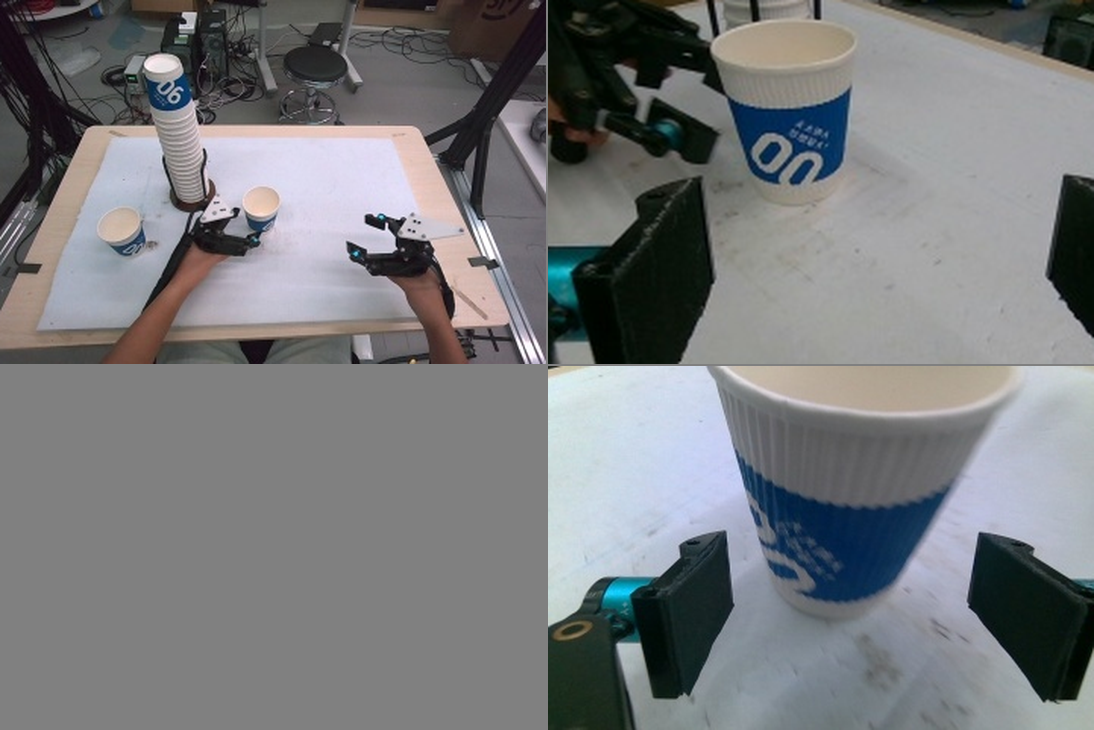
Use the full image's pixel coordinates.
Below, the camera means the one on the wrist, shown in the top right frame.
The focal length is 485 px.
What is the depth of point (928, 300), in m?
0.240
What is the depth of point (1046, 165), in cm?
33.0
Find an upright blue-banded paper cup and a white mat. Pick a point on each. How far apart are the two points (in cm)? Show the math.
Upright blue-banded paper cup: at (788, 110), depth ≈ 25.2 cm
White mat: at (950, 333), depth ≈ 22.4 cm
Gap across the image ≈ 13.6 cm
Depth gap = 25.2 − 22.4 = 2.8 cm
Straight-line distance = √(gap across the image² + depth gap²) = √(13.6² + 2.8²) = 13.9 cm
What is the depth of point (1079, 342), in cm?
21.9
